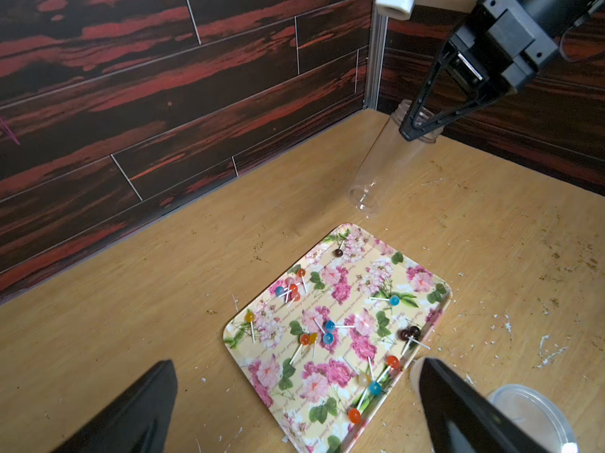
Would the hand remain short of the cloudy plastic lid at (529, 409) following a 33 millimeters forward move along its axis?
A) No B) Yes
B)
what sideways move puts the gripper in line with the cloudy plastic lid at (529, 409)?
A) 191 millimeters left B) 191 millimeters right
B)
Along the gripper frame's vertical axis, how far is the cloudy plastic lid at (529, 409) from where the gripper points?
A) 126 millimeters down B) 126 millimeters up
A)
